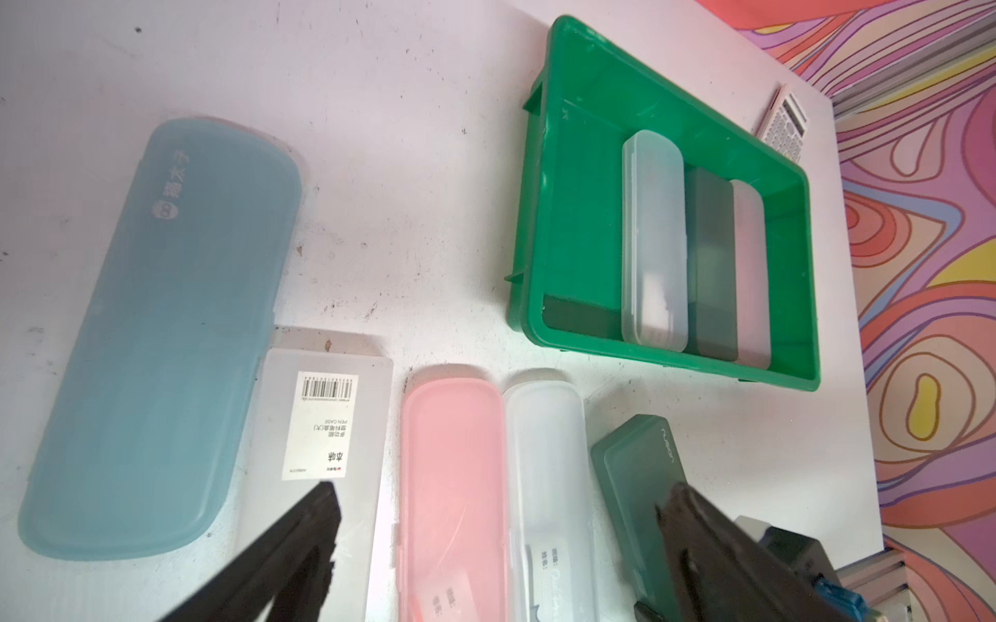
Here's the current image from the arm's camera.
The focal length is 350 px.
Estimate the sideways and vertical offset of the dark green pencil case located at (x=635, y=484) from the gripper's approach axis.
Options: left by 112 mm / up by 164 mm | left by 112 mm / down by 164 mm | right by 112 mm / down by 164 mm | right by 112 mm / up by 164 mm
right by 112 mm / down by 164 mm
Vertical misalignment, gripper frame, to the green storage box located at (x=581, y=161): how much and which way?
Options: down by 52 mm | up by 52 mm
up by 52 mm
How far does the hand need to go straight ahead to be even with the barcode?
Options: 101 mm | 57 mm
101 mm
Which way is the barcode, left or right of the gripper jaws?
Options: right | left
left
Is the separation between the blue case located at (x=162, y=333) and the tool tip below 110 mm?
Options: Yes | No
No
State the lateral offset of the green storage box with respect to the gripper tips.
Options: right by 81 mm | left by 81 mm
right by 81 mm
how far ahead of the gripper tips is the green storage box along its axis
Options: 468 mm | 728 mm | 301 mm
301 mm
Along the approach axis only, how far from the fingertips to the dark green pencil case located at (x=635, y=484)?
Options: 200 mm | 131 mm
131 mm
